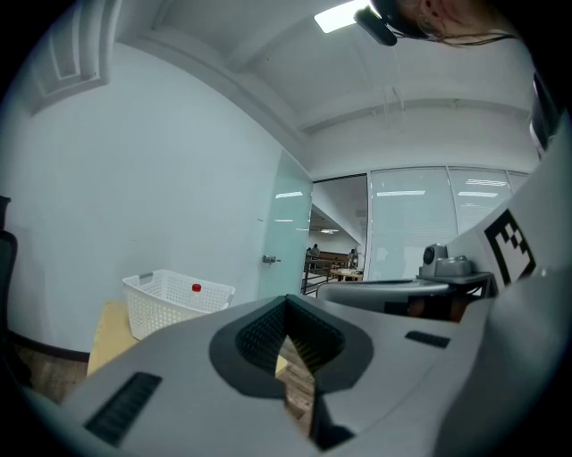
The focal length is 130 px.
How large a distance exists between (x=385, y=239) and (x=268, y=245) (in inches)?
58.02

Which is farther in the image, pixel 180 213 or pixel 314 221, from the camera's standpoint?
pixel 314 221

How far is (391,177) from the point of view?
154.0cm

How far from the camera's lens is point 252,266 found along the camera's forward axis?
4.620ft

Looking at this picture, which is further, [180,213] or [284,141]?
[284,141]

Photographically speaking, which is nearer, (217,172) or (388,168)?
(217,172)

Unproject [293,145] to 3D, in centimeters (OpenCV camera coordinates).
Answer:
(14.5, -153.8, 226.8)

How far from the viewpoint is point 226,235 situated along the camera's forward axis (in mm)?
1169

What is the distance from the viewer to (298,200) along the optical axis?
1.97 m

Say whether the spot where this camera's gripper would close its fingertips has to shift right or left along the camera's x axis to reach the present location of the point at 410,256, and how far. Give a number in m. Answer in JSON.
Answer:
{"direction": "right", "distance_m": 1.529}

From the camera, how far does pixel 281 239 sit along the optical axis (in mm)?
1708

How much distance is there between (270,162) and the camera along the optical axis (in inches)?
61.29

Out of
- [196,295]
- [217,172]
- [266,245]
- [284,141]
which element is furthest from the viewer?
[284,141]

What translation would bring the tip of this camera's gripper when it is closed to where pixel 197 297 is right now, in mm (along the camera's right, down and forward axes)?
(-336, 202, 307)

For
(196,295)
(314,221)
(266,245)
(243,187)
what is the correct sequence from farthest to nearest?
(314,221)
(266,245)
(243,187)
(196,295)

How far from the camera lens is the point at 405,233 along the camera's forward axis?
1.38 metres

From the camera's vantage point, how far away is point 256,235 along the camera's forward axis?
1449 millimetres

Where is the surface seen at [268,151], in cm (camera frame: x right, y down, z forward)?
(-21.1, -95.9, 152.6)

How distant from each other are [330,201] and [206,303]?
3.28 meters

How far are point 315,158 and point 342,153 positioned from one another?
0.51 m

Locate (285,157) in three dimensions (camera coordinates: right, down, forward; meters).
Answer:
(-0.003, -0.964, 1.696)

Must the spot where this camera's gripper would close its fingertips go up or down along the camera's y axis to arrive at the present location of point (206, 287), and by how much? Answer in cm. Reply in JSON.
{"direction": "down", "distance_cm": 21.2}

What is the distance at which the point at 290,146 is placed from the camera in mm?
2199

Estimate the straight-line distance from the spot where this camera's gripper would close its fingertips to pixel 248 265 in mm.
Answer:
1361

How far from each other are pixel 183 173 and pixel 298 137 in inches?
85.23

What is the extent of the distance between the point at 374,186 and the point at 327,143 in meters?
1.23

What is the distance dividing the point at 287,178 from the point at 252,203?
2.213ft
